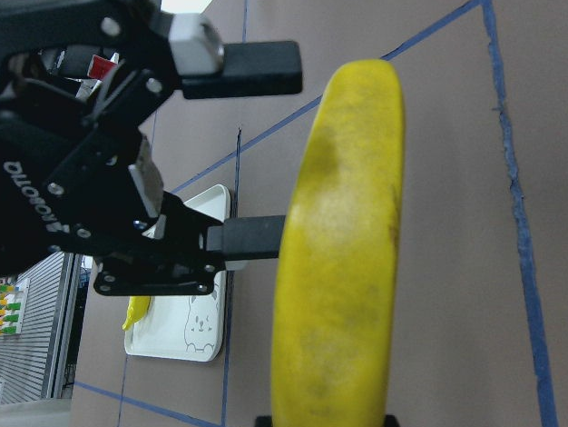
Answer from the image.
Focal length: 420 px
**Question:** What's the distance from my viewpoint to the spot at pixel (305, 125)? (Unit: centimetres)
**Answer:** around 53.2 centimetres

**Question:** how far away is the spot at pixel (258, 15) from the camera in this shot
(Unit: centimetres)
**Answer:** around 69.9 centimetres

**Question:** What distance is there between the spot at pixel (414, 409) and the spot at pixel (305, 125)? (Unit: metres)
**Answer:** around 0.341 metres

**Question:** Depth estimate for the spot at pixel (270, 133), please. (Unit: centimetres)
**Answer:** around 59.5 centimetres

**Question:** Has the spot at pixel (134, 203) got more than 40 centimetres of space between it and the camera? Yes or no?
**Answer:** no

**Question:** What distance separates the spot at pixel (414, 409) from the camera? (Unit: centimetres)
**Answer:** around 33.6 centimetres

